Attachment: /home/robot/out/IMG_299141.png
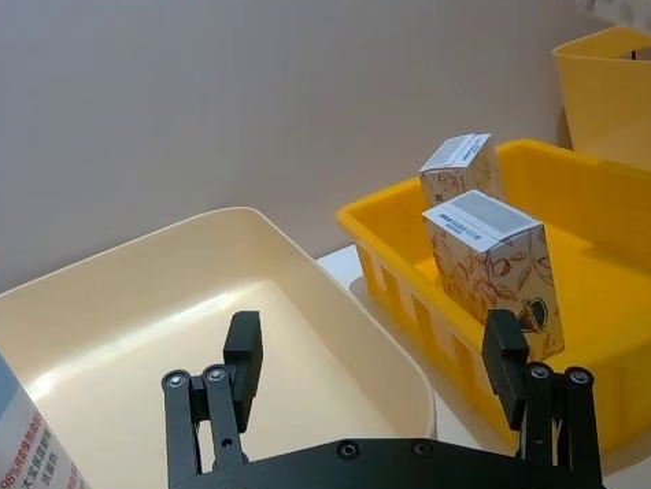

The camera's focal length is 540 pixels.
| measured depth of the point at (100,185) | 44 centimetres |
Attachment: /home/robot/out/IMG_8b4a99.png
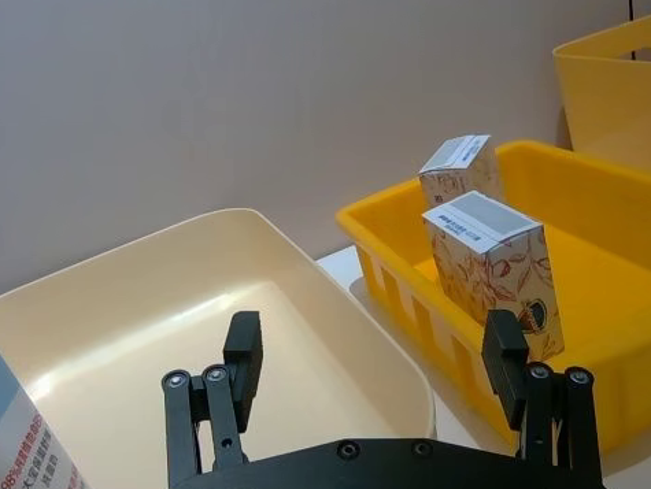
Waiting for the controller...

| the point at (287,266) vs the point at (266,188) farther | the point at (266,188) |
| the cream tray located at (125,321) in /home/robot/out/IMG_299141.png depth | 46 centimetres |
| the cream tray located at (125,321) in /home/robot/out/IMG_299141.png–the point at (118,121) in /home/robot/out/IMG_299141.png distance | 16 centimetres |
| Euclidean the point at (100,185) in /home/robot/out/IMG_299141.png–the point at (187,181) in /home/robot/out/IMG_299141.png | 7 centimetres |
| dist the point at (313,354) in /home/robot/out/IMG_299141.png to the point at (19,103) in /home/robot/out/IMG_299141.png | 28 centimetres |
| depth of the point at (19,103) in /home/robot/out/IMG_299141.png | 40 centimetres |
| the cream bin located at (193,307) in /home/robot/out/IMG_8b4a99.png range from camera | 47 centimetres |
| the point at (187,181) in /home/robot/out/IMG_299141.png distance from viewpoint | 46 centimetres |
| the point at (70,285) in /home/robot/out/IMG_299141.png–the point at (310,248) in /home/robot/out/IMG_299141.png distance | 21 centimetres |
